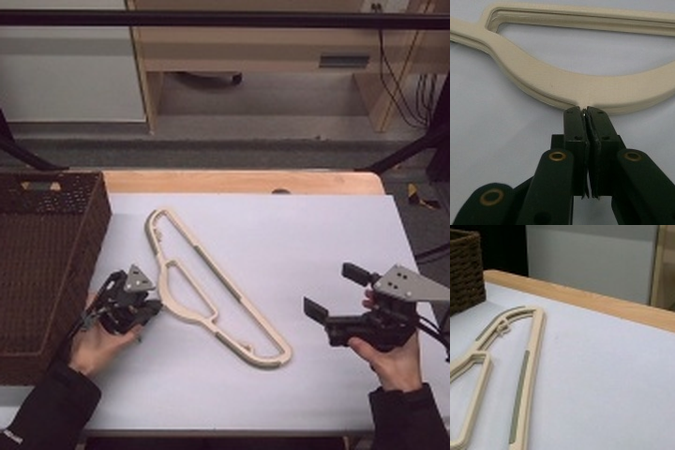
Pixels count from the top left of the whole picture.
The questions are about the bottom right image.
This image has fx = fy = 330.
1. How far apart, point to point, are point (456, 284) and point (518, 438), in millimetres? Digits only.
311
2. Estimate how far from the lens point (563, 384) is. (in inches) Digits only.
14.8
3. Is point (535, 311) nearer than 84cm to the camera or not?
Yes.
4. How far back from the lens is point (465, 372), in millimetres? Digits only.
402
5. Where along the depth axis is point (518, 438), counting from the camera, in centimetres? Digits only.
30.0
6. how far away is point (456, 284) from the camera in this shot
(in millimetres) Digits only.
518
